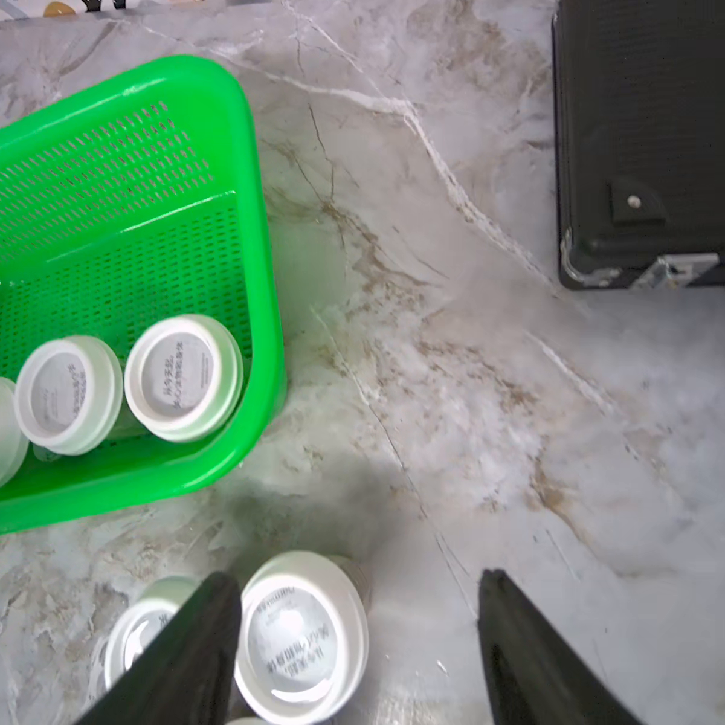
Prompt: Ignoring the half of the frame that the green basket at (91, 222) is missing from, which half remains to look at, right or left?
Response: Left.

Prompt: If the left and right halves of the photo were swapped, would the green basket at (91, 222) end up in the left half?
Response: No.

